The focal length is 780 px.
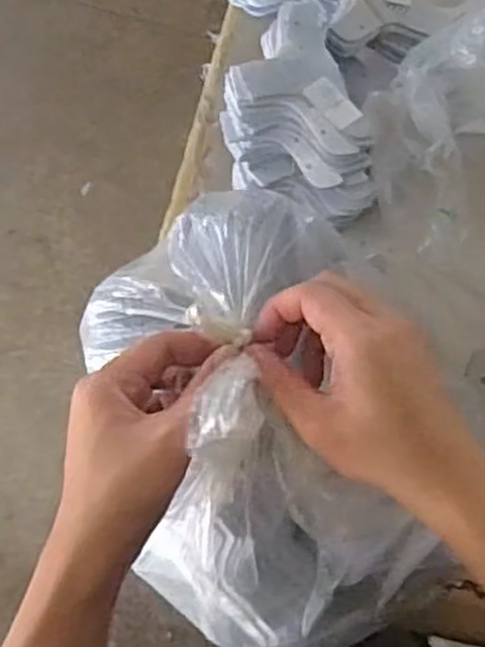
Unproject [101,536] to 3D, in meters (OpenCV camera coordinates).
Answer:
(-0.067, 0.102, 0.386)

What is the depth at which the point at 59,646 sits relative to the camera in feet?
1.249

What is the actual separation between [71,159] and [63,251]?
0.647ft

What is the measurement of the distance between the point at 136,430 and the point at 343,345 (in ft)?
0.371

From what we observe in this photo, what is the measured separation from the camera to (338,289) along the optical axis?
42.3 cm

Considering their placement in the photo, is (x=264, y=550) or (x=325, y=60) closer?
(x=264, y=550)

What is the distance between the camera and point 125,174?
163.2 centimetres

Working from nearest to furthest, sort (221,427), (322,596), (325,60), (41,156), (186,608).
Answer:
(221,427) < (322,596) < (186,608) < (325,60) < (41,156)

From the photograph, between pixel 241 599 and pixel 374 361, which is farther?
pixel 241 599

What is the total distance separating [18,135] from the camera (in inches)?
68.38

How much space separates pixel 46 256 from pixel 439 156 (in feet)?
4.030

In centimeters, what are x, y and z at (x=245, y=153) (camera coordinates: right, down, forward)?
(0.2, -13.4, 60.5)

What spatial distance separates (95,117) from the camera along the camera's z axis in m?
1.709

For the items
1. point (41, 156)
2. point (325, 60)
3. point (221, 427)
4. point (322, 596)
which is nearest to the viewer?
point (221, 427)

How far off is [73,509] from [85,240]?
1.296 meters

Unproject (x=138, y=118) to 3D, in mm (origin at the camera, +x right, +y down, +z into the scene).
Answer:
(-224, -447, 1687)

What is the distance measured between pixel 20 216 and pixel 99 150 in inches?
8.64

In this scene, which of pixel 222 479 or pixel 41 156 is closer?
pixel 222 479

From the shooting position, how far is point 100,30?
1.860m

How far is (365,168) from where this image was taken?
1.935 feet

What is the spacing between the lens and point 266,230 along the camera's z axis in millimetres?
465

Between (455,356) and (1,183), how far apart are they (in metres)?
1.330

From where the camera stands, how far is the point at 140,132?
166.7 centimetres
